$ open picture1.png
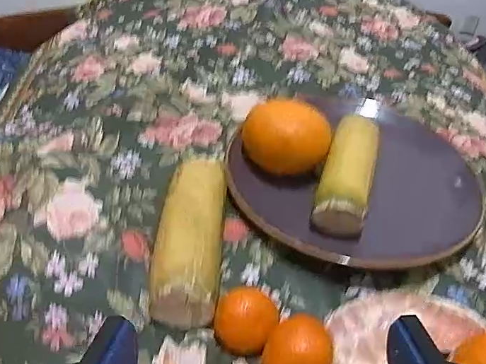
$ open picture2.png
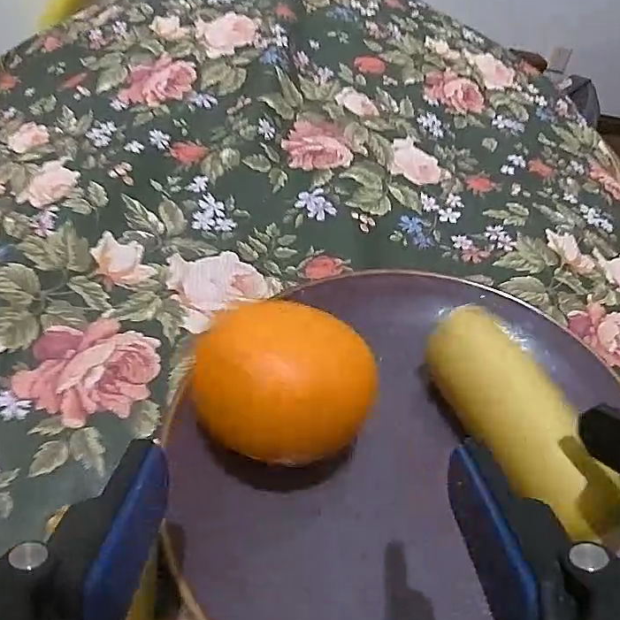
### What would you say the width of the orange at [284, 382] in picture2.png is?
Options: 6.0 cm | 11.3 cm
6.0 cm

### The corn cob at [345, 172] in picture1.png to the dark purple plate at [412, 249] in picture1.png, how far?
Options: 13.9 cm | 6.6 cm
6.6 cm

